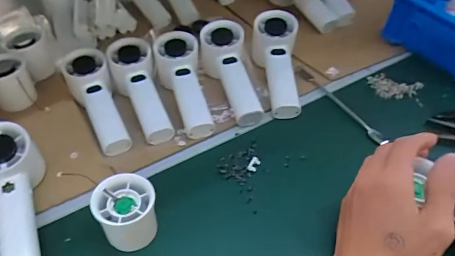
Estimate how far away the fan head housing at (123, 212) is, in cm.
36.4
